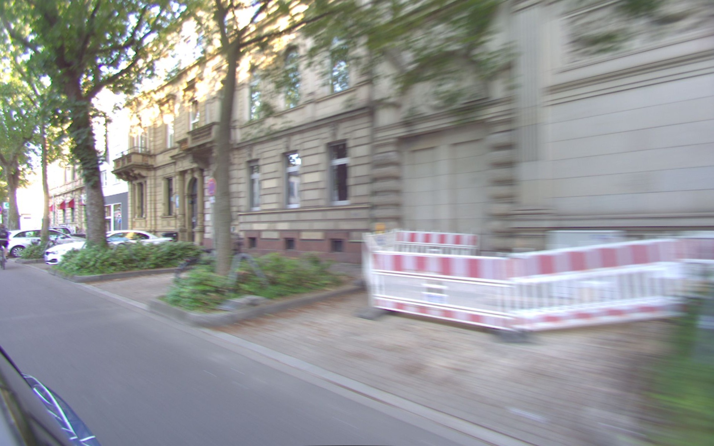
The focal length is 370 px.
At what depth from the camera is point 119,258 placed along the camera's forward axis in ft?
36.9

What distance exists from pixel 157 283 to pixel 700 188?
11906 mm

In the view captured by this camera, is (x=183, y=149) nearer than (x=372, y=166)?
No

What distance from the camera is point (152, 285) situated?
9.46 meters

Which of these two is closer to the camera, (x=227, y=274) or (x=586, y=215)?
(x=227, y=274)

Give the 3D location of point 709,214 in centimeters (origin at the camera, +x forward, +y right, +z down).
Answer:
(655, 632, -12)

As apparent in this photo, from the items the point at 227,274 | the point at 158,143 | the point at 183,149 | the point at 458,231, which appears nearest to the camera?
the point at 227,274

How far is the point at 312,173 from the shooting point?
1338 centimetres

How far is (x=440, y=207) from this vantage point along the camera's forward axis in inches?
408

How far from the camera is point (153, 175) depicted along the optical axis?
2310cm

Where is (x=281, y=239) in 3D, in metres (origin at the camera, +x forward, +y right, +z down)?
(14.43, -2.72, 0.65)

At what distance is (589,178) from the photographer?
7.72 m

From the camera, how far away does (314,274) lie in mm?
7690

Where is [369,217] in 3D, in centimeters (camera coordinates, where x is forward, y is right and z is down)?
(1160, 58, -11)

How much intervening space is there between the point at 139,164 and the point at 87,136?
1311 centimetres

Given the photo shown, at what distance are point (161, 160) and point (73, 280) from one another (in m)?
13.7

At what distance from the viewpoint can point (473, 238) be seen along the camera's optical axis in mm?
9565

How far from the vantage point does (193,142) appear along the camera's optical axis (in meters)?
17.4

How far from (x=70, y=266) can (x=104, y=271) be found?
118 cm

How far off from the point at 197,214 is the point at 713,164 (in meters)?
18.6

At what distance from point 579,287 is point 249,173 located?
1418 centimetres

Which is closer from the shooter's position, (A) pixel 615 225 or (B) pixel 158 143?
(A) pixel 615 225

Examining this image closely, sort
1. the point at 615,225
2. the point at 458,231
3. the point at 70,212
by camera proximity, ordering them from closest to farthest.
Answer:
the point at 615,225 < the point at 458,231 < the point at 70,212
